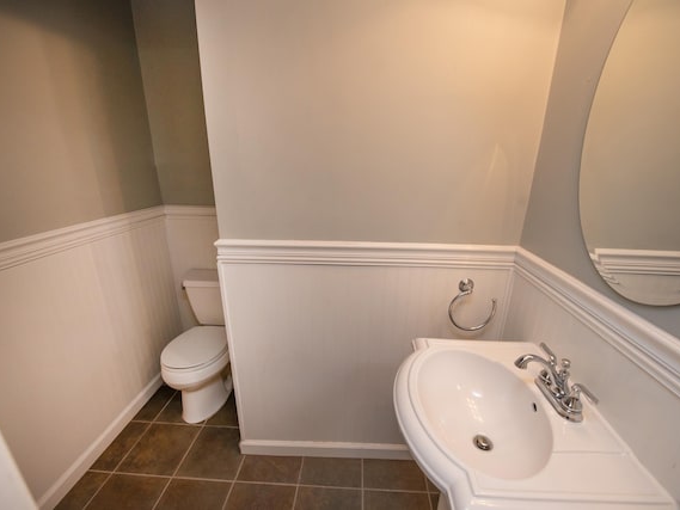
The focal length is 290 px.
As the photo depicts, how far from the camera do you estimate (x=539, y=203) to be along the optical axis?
1.01m

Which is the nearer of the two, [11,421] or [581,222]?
[581,222]

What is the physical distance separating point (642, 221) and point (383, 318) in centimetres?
87

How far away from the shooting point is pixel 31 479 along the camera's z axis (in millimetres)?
1203

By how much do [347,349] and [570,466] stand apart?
33.3 inches

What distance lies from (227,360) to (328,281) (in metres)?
0.88

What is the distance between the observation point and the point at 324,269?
121 centimetres

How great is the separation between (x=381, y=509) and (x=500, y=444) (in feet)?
2.64

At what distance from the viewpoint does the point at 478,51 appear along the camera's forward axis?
0.96 m

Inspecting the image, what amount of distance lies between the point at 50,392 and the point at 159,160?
4.01ft

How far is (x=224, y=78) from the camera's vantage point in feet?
3.38

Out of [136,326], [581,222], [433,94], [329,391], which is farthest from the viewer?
[136,326]

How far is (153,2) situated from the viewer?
1.53 m

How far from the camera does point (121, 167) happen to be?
1528 mm

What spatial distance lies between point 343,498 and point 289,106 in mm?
1647

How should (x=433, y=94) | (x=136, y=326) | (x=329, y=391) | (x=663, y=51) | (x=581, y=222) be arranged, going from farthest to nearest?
(x=136, y=326), (x=329, y=391), (x=433, y=94), (x=581, y=222), (x=663, y=51)

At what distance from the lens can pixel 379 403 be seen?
54.2 inches

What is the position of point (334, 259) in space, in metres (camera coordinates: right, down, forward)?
(-0.02, 0.02, 1.19)

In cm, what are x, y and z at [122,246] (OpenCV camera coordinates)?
(-112, -4, 157)

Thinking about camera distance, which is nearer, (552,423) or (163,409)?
(552,423)

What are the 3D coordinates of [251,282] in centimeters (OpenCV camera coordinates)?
(-37, 12, 125)

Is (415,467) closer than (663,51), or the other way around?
(663,51)

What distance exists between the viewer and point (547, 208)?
0.96m
